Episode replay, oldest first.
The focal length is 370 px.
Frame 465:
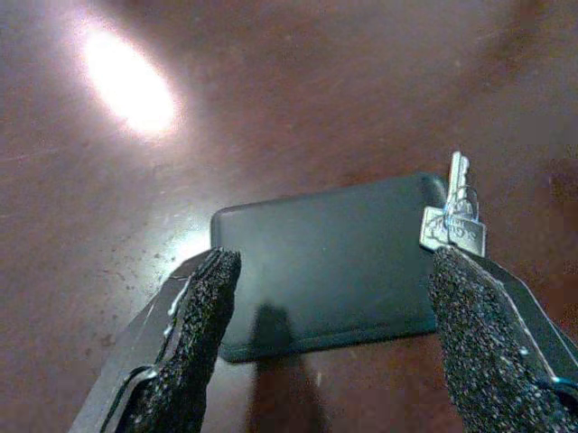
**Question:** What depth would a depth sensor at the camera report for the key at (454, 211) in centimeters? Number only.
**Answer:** 14.3

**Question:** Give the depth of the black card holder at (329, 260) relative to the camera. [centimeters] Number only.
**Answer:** 14.2

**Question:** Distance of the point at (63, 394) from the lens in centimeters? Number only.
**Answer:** 13.5

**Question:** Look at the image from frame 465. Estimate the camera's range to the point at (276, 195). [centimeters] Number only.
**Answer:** 16.3

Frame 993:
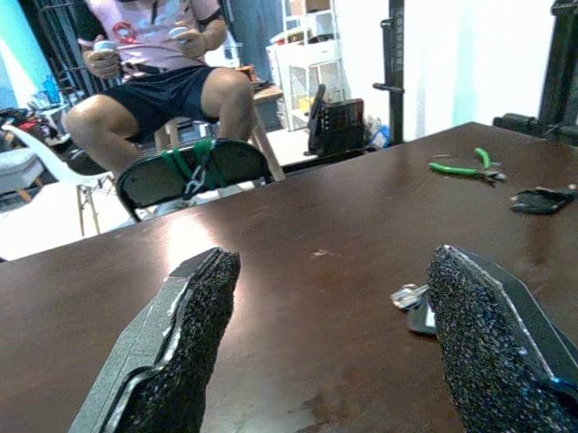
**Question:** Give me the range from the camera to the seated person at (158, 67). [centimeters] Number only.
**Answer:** 124.5

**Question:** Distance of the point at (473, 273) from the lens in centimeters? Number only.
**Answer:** 8.7

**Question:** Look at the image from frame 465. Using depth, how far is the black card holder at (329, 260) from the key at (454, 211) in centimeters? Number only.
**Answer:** 5.2

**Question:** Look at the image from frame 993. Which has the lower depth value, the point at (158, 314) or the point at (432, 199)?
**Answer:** point at (158, 314)

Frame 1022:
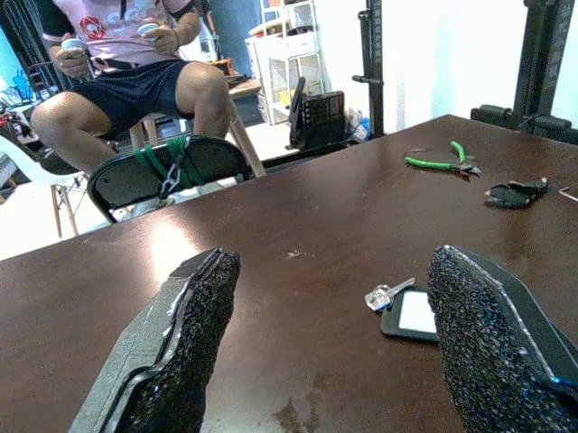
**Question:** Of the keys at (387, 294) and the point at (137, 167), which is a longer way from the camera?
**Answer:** point at (137, 167)

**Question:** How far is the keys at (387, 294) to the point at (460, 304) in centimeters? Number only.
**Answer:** 29.9

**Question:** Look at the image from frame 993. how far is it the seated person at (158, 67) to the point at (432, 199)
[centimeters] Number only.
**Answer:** 107.6

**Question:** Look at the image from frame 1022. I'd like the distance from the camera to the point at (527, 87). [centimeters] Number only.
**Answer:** 94.8

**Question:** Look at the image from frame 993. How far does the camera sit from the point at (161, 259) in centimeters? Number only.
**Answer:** 54.1

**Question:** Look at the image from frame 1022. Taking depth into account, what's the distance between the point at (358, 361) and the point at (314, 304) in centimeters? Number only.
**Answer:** 8.5

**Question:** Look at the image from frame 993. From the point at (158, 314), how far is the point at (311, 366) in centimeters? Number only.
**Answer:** 28.1

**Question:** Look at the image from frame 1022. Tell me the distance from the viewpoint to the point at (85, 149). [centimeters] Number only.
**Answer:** 105.6

